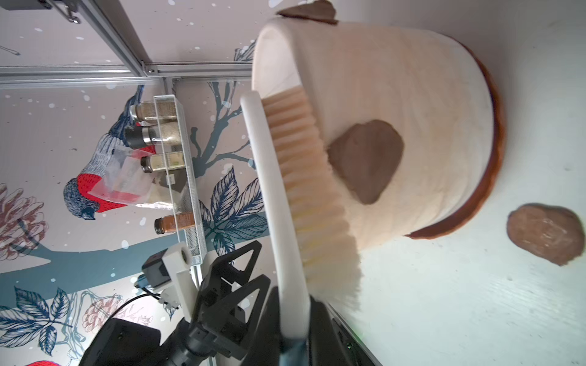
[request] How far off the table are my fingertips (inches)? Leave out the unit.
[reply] 7.9
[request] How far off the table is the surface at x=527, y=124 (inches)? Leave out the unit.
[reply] 0.0
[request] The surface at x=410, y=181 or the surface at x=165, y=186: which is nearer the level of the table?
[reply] surface at x=410, y=181
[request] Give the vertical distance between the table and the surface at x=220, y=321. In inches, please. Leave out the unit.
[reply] 10.0
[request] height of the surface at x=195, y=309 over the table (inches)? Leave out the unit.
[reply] 11.3
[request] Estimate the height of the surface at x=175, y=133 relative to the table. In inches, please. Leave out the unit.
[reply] 13.2
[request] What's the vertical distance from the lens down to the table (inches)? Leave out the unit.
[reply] 8.7
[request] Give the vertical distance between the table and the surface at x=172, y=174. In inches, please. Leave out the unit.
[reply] 14.3
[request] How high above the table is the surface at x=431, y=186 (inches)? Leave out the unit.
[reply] 3.6
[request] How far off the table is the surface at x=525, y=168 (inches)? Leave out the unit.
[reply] 0.0
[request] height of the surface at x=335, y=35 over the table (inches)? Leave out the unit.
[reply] 5.8
